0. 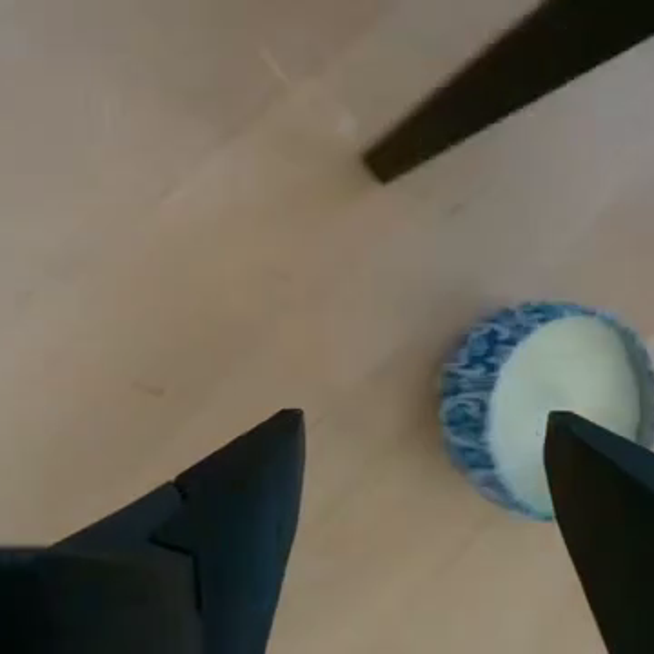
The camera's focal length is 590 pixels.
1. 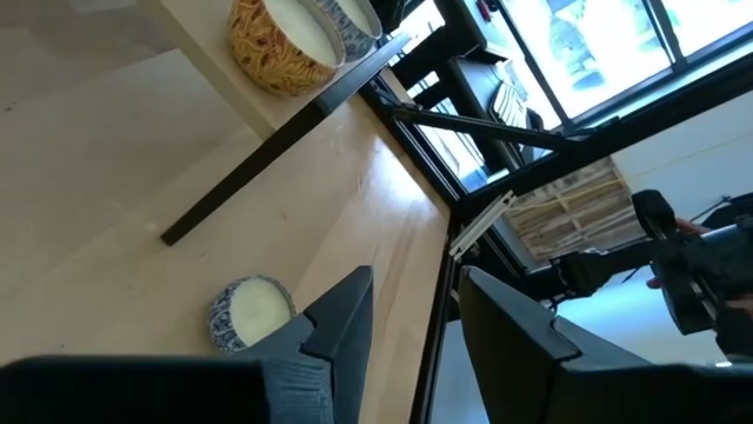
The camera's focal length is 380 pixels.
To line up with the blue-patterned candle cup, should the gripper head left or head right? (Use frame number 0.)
right
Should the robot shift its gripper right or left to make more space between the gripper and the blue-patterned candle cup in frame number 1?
right
